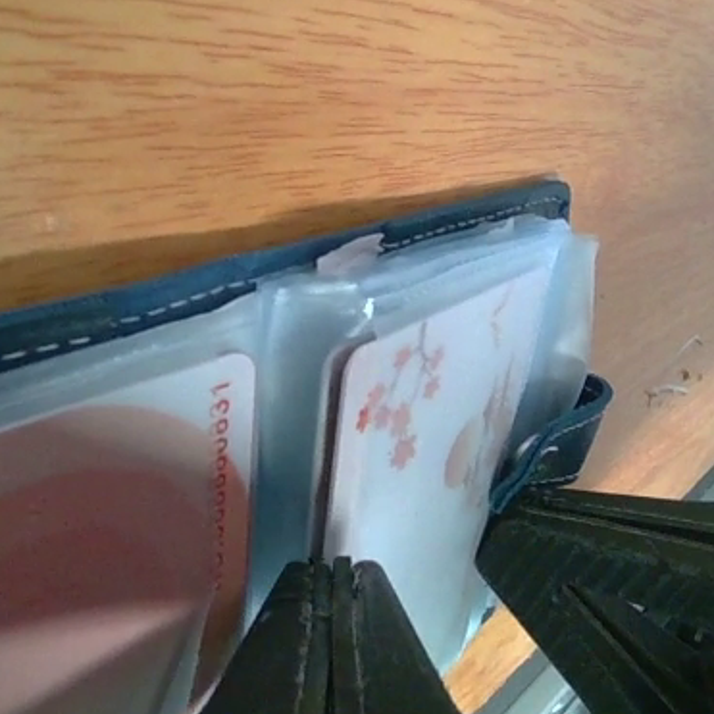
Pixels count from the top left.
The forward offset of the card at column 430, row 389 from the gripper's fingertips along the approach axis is 2.2 cm.
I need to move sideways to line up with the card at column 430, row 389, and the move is 1.4 cm to the right.
